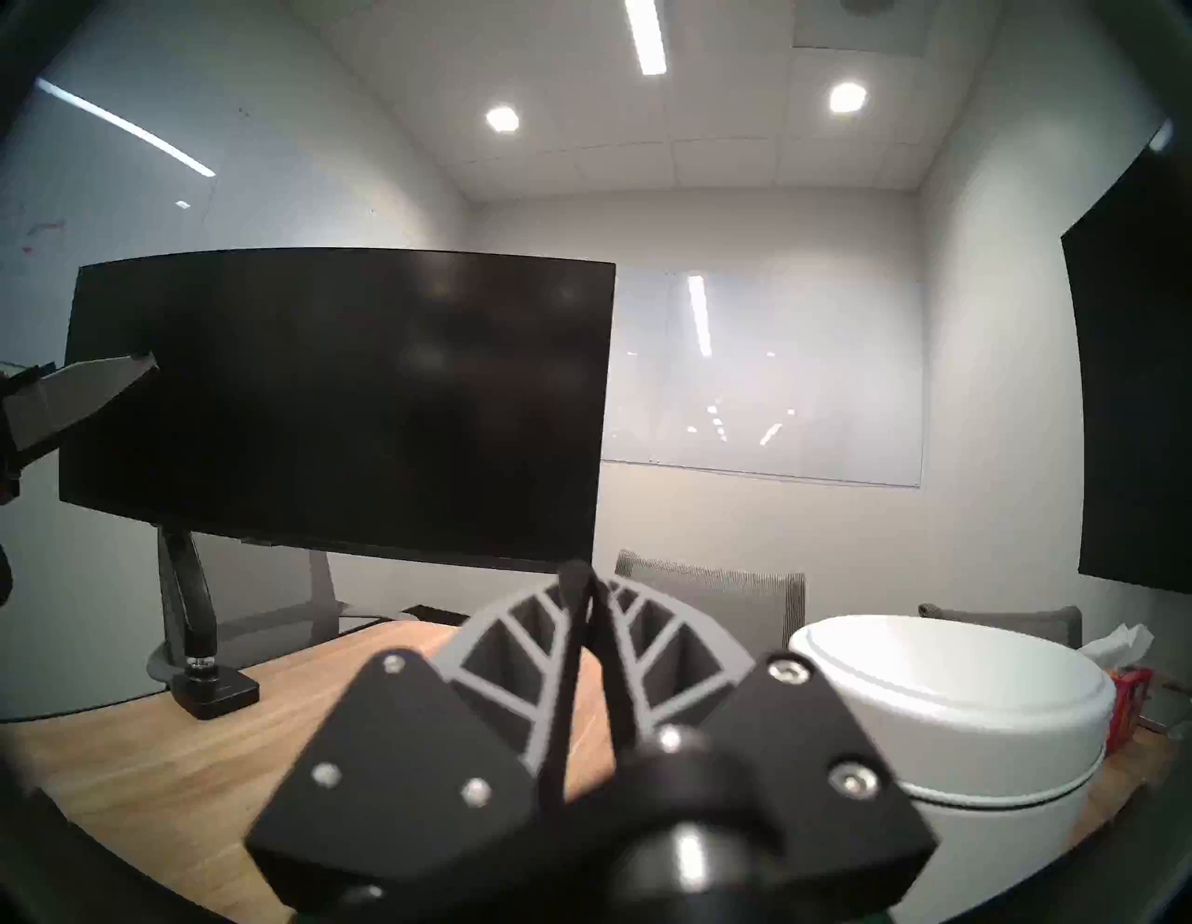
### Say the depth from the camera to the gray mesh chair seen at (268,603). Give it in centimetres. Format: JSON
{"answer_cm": 100.6}

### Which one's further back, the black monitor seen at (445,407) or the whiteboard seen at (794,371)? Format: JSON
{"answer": "whiteboard"}

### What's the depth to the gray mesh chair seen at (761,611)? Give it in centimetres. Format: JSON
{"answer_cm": 99.8}

